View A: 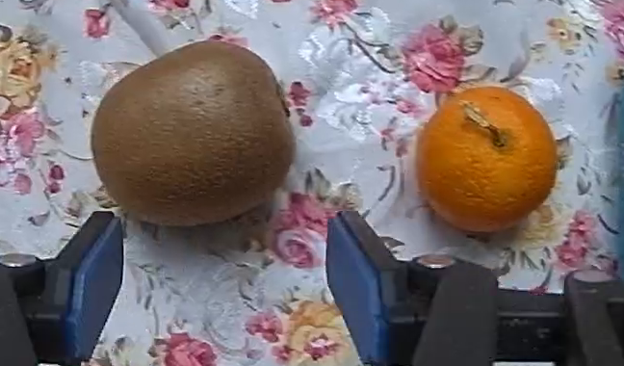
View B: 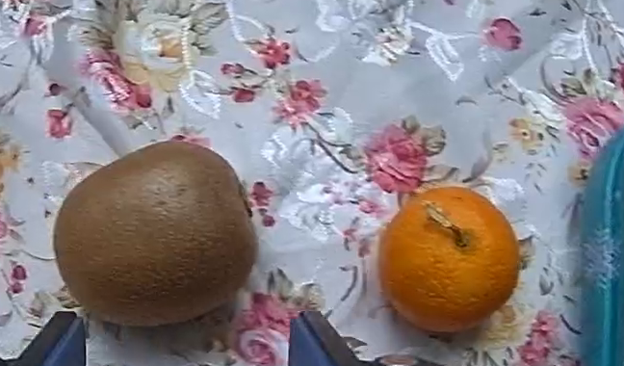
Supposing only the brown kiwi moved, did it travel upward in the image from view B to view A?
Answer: Yes.
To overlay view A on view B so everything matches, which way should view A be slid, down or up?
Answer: Down.
